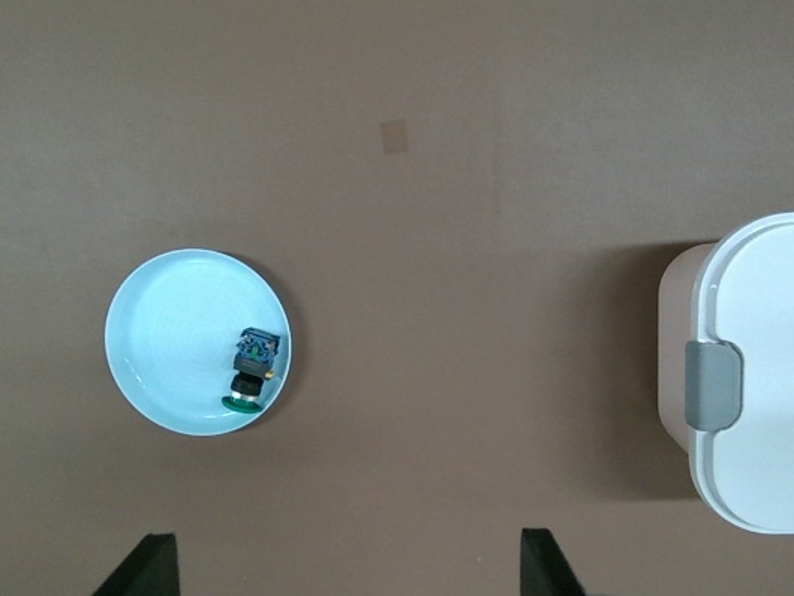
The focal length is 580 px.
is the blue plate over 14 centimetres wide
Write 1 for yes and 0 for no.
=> 1
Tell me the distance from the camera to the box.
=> 40.6 centimetres.
